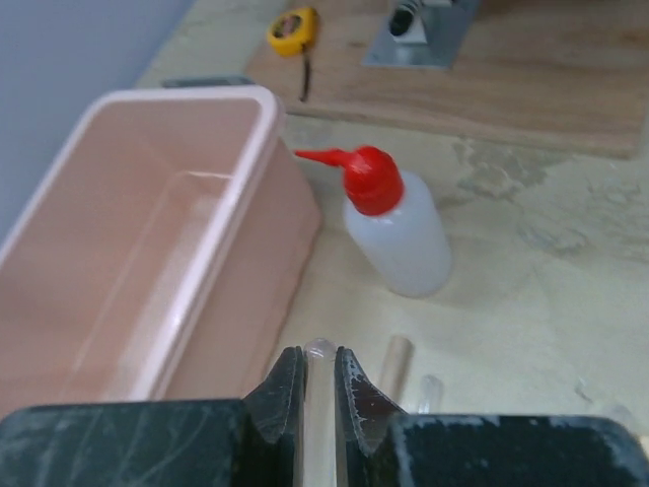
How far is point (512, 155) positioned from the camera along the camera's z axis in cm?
37.5

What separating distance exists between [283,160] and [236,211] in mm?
71

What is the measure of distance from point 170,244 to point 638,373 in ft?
1.392

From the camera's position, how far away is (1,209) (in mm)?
593

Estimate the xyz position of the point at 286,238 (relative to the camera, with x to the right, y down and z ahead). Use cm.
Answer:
(-3.1, -0.4, 35.6)

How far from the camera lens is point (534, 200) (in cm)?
35.0

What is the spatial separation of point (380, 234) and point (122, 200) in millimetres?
280

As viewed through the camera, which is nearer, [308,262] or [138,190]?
[308,262]

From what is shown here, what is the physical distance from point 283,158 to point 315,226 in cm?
9.5

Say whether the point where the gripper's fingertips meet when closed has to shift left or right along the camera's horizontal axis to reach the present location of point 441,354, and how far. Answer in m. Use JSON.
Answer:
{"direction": "right", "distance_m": 0.088}

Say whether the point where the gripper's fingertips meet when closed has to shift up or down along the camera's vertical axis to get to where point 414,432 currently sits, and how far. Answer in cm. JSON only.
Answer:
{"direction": "up", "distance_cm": 2.2}

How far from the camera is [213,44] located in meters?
0.648

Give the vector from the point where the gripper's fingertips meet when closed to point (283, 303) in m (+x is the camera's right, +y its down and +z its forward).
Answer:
(-0.034, 0.013, 0.229)

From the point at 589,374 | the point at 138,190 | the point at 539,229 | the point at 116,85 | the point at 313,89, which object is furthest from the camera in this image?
the point at 116,85

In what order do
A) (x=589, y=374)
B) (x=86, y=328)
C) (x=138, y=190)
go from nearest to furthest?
1. (x=589, y=374)
2. (x=86, y=328)
3. (x=138, y=190)

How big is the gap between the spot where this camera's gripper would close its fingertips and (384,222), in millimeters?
138

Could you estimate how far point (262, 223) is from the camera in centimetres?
31.9

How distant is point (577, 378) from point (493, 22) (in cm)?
34.2

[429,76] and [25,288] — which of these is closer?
[25,288]

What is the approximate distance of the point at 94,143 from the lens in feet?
1.307

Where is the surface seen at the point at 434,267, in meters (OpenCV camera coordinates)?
(0.080, 0.017, 0.319)

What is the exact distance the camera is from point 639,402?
266 millimetres

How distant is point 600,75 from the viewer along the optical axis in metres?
0.361

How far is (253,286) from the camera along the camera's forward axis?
0.323 meters

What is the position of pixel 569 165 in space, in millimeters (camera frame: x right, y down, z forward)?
(197, -62, 351)

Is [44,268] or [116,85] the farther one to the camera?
[116,85]

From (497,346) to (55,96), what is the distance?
646 mm
